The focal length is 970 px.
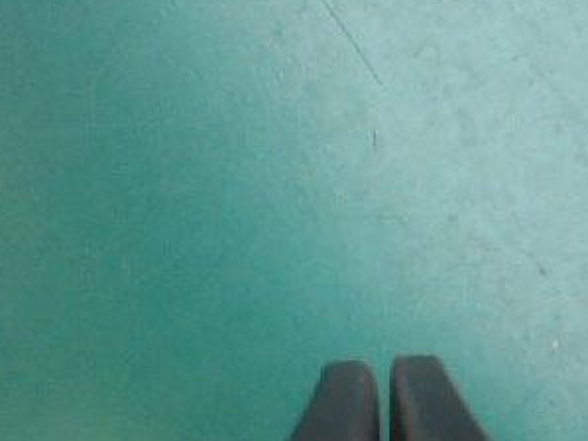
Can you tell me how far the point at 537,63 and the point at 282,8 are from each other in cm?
7.9

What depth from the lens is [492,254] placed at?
0.892ft

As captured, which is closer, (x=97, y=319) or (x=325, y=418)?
(x=325, y=418)

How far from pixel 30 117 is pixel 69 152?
0.057 ft

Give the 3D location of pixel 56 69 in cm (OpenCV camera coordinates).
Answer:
(-7.3, -4.6, 30.4)

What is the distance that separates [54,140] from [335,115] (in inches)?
3.37

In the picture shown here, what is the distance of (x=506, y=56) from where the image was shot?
0.281 meters

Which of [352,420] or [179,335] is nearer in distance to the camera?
[352,420]

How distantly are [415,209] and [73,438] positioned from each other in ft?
0.379

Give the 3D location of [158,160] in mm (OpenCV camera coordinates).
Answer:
(-40, -18, 294)

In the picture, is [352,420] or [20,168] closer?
[352,420]

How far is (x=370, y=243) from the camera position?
0.279 metres

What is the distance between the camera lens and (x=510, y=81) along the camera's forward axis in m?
0.280

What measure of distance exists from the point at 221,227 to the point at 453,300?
0.232 feet

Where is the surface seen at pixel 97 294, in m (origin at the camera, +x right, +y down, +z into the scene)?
(-0.057, 0.021, 0.289)

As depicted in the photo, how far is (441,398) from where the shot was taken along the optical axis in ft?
0.339

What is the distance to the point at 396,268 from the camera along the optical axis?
27.6 centimetres

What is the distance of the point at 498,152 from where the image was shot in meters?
0.277

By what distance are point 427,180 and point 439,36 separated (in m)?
0.044

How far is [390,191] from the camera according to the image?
0.919ft

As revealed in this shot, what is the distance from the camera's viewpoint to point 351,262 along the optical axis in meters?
0.278
